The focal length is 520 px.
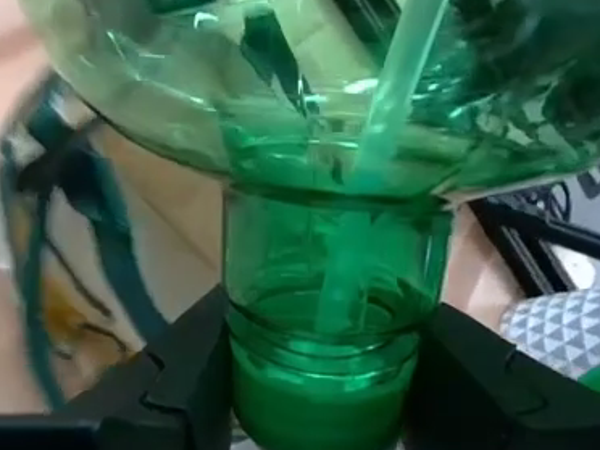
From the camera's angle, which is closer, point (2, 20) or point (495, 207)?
point (2, 20)

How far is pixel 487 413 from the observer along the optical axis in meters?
0.06

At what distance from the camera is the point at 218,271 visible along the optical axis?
36.4 centimetres

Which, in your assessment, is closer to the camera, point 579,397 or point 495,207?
point 579,397

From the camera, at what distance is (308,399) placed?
7.6 cm

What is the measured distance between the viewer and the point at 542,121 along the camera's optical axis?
0.08m

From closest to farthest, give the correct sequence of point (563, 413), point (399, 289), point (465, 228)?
point (563, 413), point (399, 289), point (465, 228)

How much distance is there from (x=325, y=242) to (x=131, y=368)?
0.03 meters

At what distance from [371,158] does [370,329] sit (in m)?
0.03

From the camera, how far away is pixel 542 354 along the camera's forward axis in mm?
526

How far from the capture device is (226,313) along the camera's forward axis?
3.34 inches

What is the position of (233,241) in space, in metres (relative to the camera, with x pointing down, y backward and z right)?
(0.003, -0.082, -0.011)

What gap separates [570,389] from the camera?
0.213ft

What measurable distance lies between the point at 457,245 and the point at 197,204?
1.048 feet

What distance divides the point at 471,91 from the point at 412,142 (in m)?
0.01

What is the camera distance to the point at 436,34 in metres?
0.07

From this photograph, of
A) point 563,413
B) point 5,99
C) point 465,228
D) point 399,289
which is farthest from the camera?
point 465,228

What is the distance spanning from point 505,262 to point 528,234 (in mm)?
51

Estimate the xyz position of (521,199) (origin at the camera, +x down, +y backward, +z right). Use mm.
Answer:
(-29, -611, 250)

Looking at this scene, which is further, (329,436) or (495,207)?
(495,207)

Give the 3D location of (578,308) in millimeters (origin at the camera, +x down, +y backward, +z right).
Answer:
(80, -521, 266)

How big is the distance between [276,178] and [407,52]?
2.5 centimetres

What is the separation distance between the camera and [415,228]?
0.257ft
